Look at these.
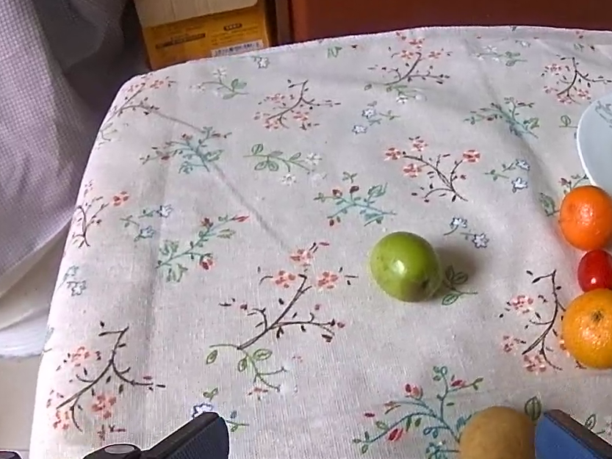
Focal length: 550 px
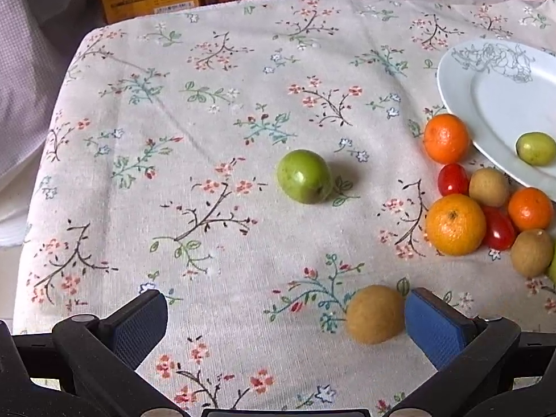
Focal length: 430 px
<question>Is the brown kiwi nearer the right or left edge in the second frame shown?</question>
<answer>Right</answer>
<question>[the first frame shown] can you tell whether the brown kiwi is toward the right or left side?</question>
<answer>Right</answer>
